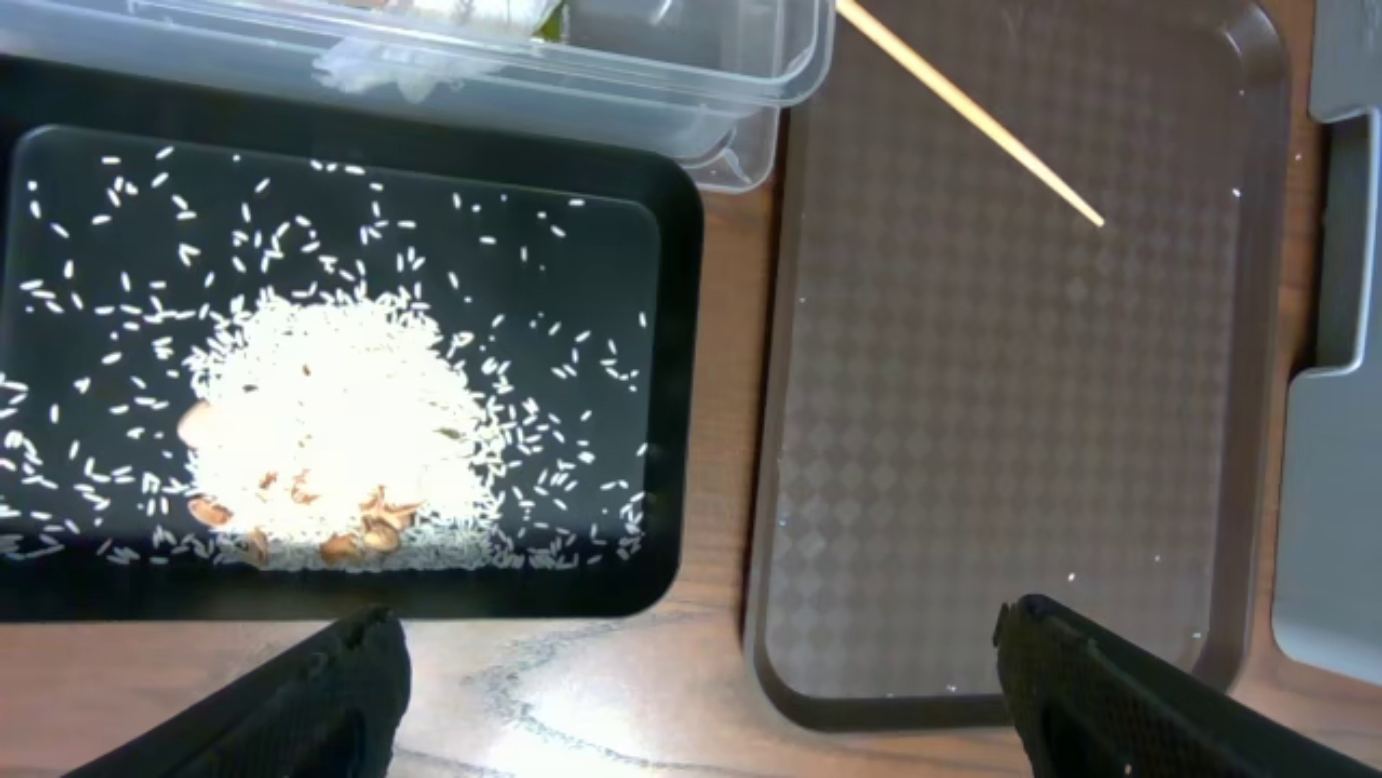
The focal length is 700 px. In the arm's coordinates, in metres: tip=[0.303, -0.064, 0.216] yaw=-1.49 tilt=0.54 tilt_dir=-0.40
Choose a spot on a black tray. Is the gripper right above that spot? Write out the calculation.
Black tray: at (89, 109)
Where the gripper would land: (559, 473)
Gap right in the image ~ -0.173 m
Gap up in the image ~ 0.138 m
Image right, in the arm's axes = (cos(yaw), sin(yaw)) = (cos(-1.49), sin(-1.49)) = (0.081, -0.997)
Image up, in the arm's axes = (-sin(yaw), cos(yaw)) = (0.997, 0.081)
Move = gap right * image right + gap up * image up = -0.173 * (0.081, -0.997) + 0.138 * (0.997, 0.081) = (0.124, 0.184) m
New position = tip + move = (0.303, -0.064) + (0.124, 0.184) = (0.427, 0.120) m
Length of the move = sqrt(0.124**2 + 0.184**2) = 0.222 m
Lined up (within 0.02 m)? 0.222 >= 0.02, so no
